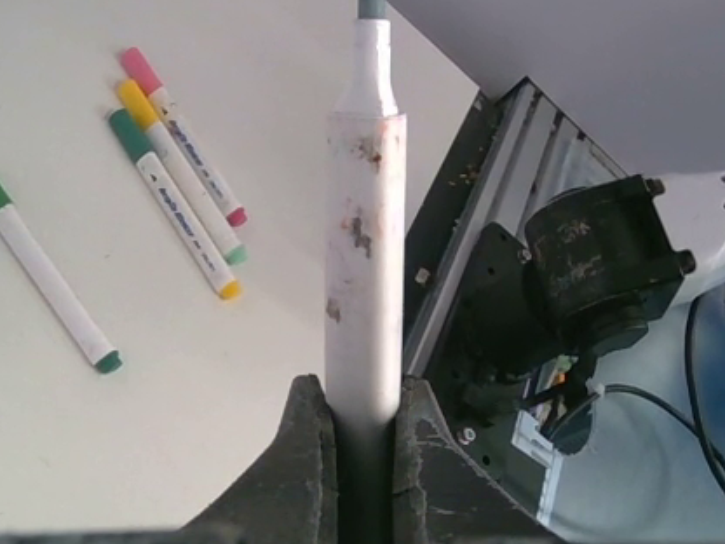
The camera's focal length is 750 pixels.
- depth from camera for the surface at <258, 335>
Give it in cm.
- 41.5 cm
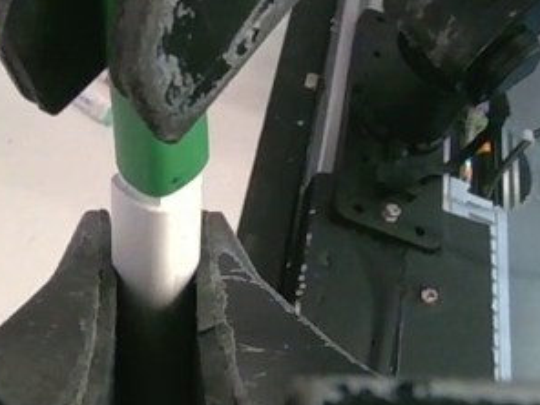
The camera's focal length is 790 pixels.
- depth from camera for the surface at <57, 51>
Give it in cm.
- 9.0 cm
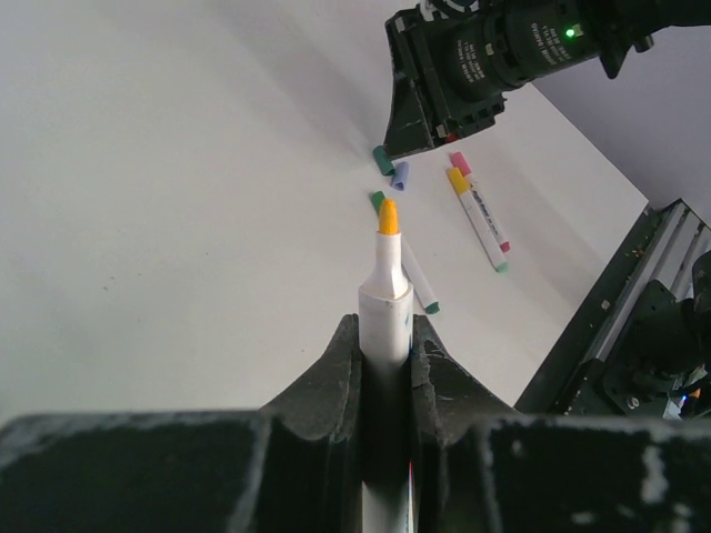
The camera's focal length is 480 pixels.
- depth from camera for the surface at <523, 120>
Give it in cm.
- 61.8 cm
